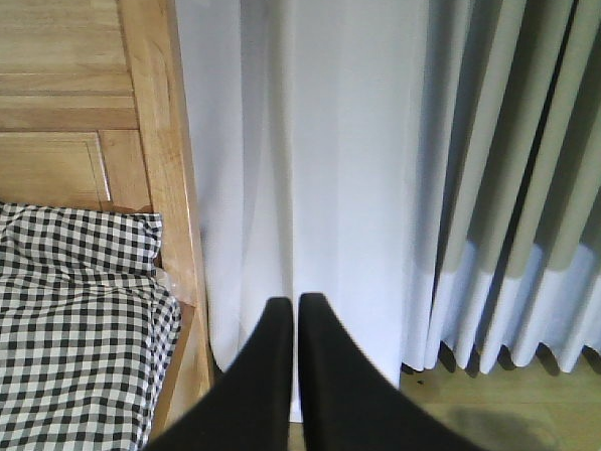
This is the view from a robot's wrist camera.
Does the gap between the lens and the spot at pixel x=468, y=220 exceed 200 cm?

No

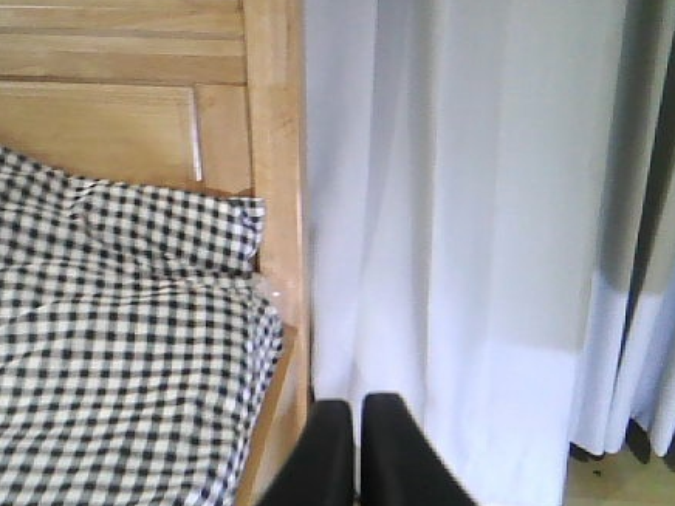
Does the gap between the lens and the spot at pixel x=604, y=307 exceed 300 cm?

No

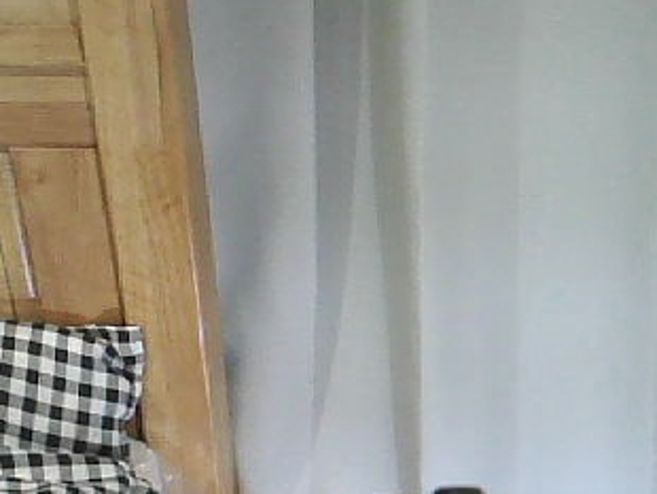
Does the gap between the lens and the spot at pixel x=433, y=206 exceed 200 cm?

No

